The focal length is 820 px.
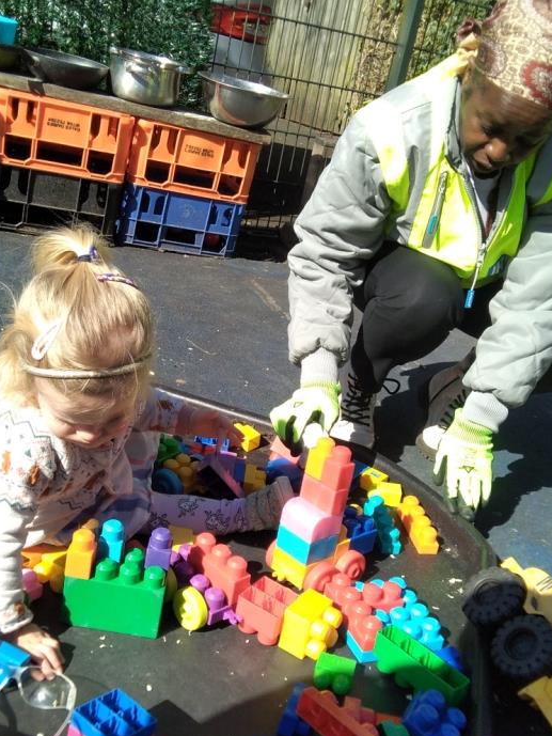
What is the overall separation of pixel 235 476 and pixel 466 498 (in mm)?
499

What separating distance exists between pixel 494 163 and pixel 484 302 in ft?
1.80

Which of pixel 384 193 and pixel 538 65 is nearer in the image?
pixel 538 65

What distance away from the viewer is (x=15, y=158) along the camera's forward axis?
11.1 feet

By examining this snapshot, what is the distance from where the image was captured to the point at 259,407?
2.35 m

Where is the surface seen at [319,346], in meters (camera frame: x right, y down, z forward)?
(0.09, -0.04, 1.75)

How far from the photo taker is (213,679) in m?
1.26

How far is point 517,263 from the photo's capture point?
189cm

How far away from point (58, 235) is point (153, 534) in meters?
0.53

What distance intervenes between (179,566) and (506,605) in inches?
22.4

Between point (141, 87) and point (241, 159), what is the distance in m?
0.52

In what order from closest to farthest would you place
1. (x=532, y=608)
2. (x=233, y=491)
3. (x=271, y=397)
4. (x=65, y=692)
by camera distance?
1. (x=65, y=692)
2. (x=532, y=608)
3. (x=233, y=491)
4. (x=271, y=397)

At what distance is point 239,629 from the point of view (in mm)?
1384

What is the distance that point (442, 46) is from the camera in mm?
4467

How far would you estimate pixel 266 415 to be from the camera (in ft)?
7.22

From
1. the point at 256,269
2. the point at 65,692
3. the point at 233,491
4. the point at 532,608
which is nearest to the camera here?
the point at 65,692

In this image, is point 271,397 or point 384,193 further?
point 271,397

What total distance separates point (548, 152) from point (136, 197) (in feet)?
7.11

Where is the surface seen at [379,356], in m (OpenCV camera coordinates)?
(0.26, -0.03, 2.07)

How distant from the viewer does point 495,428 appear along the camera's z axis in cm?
182

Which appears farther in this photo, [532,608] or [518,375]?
[518,375]

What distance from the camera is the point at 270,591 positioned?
141 centimetres

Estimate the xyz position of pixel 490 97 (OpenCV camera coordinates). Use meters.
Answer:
(0.37, -0.47, 1.48)
